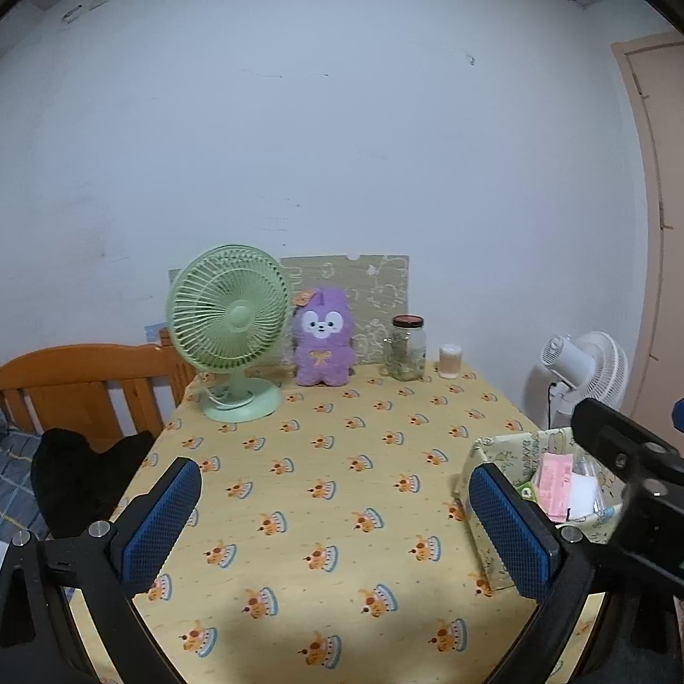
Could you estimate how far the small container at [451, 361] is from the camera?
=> 72.7 centimeters.
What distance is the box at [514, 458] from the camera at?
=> 34.7 centimeters.
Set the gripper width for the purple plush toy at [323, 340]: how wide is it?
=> 13.1 centimeters.
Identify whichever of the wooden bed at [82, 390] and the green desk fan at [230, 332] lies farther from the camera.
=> The wooden bed.
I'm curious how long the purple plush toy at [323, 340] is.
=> 22.3 centimeters.
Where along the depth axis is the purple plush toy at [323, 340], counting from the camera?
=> 70.2 centimeters.
